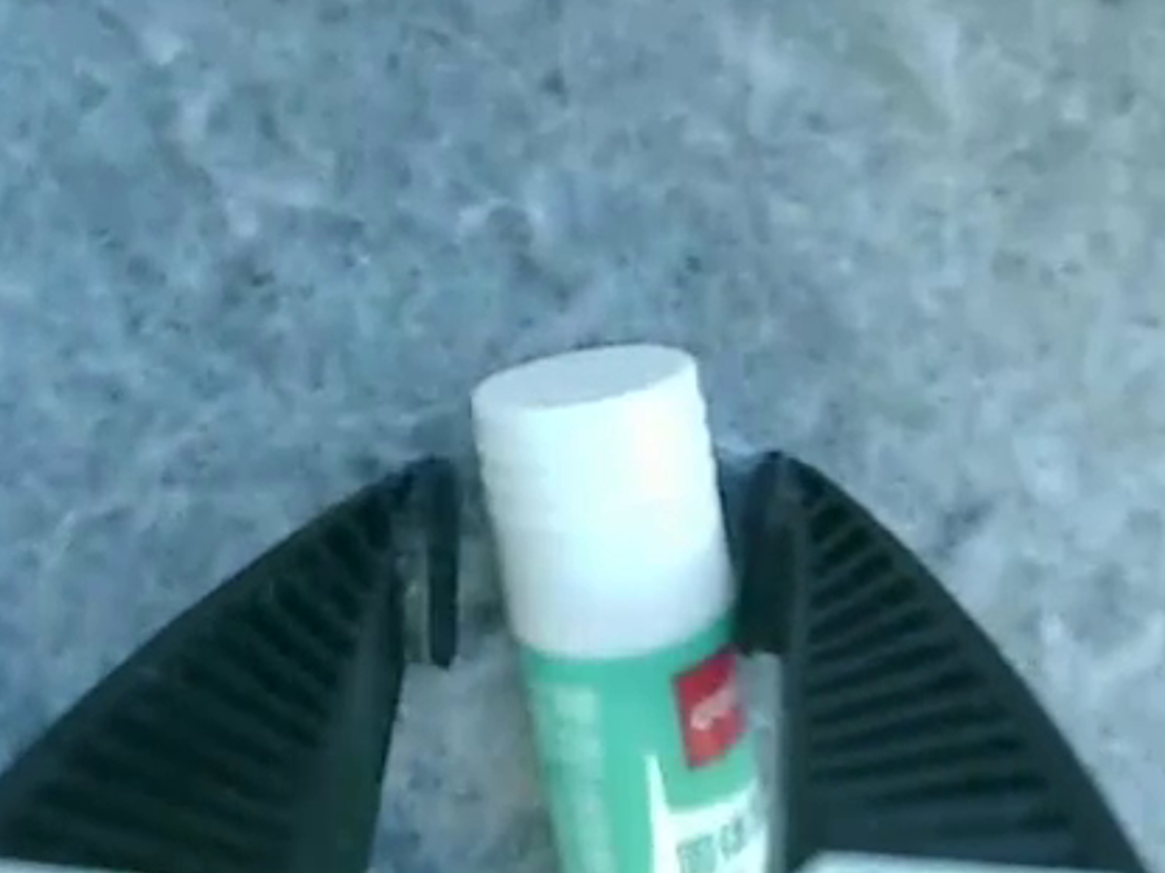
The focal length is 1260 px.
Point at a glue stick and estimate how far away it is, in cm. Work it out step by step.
Location: (593, 436)
Edges: (526, 668), (730, 631)
Apparent span = √((730 − 526)² + (668 − 631)²) = 207 px
Real span ≈ 2.0 cm
Distance from the camera = focal length × real span ÷ apparent span = 1260 × 2.0 ÷ 207 = 12.2 cm
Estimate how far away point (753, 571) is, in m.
0.12
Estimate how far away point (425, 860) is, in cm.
13.6
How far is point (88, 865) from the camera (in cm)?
8.1
